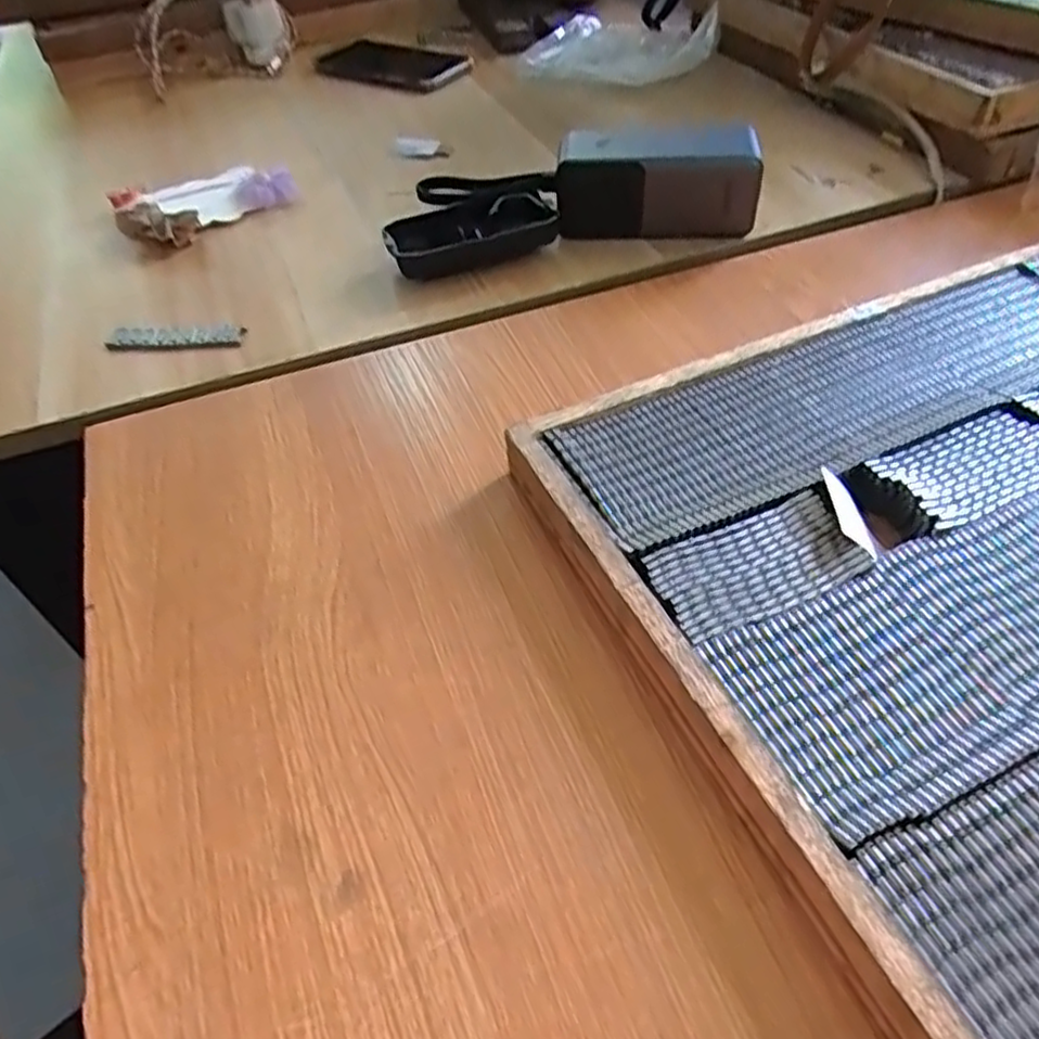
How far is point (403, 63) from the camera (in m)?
0.772
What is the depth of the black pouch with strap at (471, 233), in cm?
51.4
